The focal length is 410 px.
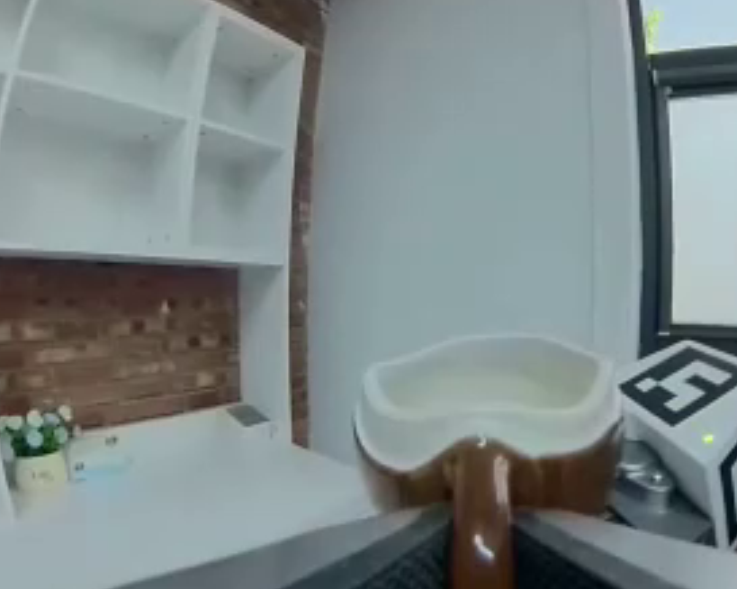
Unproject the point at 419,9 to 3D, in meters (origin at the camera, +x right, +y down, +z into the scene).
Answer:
(0.136, -1.014, 1.284)

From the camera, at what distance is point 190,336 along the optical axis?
1273 mm

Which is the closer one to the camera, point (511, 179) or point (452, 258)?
point (511, 179)

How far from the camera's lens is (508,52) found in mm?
1051

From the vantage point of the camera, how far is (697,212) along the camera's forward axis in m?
0.941

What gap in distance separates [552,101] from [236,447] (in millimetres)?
1302

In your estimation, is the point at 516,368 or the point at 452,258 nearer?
the point at 516,368

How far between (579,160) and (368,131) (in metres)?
0.770

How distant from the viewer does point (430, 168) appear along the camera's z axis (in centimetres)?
122.7

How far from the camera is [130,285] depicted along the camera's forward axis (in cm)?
113.8

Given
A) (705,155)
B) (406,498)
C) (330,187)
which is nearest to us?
(406,498)

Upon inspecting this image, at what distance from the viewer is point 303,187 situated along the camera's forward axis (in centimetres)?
160.9

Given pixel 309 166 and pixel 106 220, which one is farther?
pixel 309 166

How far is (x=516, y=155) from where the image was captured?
103.1cm

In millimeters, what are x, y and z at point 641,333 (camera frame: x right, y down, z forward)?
(762, 111, 975)

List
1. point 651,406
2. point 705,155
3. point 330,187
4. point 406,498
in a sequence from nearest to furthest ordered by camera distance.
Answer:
point 406,498 < point 651,406 < point 705,155 < point 330,187

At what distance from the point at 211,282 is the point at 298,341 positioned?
1.388ft

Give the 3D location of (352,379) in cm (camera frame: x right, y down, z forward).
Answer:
(-6.2, 30.0, 144.7)

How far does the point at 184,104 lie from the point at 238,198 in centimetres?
36.7

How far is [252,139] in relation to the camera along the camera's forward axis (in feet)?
3.508

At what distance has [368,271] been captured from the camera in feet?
4.579

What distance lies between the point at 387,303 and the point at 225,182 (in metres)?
0.642

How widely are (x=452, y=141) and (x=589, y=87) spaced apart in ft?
1.415
